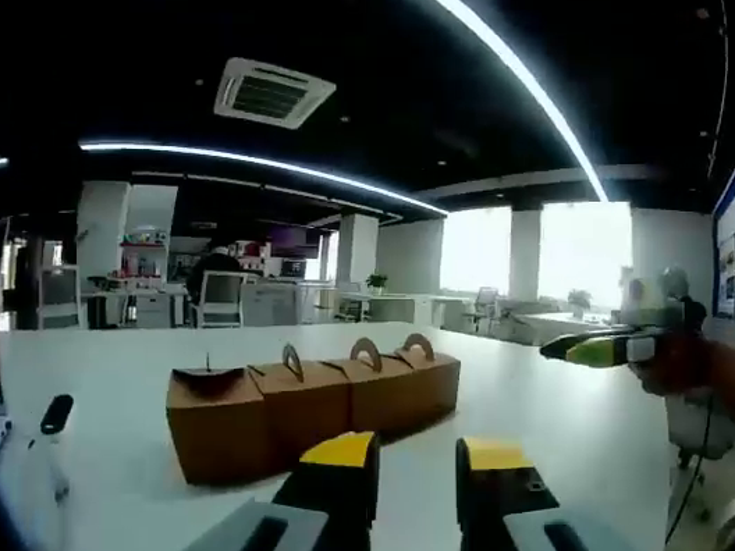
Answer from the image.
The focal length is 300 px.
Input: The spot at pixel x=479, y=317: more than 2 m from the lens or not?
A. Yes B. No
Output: A.
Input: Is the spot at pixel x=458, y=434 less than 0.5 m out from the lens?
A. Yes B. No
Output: A.
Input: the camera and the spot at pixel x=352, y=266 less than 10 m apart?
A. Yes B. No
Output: A.
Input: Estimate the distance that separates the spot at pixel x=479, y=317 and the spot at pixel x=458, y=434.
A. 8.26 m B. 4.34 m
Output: B.
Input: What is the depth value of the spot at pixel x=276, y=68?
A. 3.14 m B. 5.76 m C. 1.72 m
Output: C.
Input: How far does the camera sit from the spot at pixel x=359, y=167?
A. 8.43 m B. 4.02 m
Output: B.
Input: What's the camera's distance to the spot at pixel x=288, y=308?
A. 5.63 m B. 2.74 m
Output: B.
